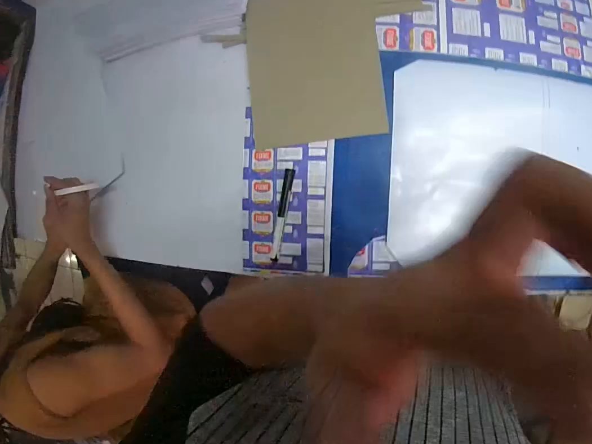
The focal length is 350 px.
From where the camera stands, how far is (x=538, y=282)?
48.6 centimetres

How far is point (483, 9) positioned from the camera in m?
0.42

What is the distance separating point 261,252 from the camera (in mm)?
554

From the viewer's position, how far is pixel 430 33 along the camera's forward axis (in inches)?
17.61

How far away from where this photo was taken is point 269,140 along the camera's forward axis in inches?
20.99

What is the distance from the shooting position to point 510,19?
15.97 inches

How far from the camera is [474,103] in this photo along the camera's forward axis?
0.44 m

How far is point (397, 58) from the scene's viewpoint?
46.5 centimetres

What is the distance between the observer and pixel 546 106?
1.315ft
